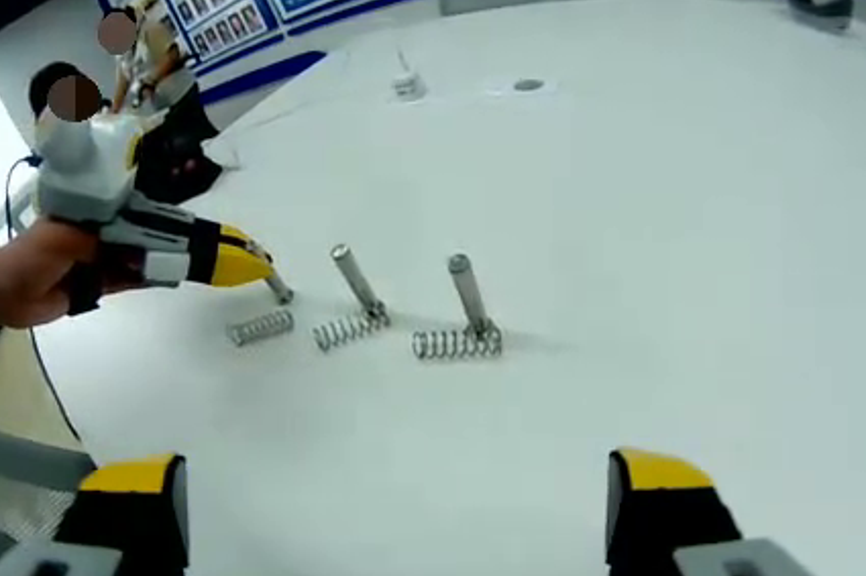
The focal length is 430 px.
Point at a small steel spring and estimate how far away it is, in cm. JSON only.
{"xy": [339, 332], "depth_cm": 28.8}
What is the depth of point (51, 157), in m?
0.193
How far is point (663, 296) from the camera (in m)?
0.218
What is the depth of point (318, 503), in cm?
19.8
